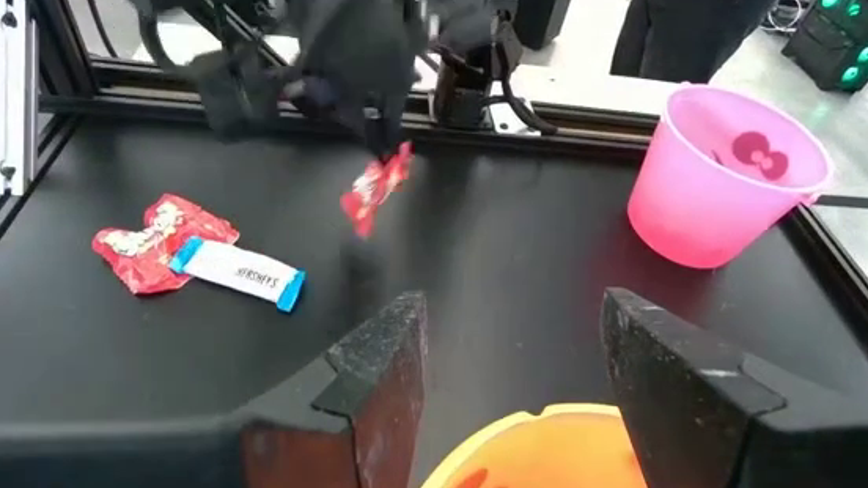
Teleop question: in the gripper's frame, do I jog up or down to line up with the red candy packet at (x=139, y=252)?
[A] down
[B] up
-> [A] down
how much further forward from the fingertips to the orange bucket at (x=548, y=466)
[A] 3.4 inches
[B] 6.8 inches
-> [A] 3.4 inches
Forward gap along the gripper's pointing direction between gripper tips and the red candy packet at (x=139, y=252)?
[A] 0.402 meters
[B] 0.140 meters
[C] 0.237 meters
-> [C] 0.237 meters
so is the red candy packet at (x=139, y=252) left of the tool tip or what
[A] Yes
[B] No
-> [A] Yes
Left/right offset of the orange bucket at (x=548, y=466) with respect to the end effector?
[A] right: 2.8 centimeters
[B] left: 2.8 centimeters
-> [A] right: 2.8 centimeters
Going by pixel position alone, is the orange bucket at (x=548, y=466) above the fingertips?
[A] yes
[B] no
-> [B] no
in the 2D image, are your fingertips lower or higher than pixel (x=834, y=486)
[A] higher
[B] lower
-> [A] higher
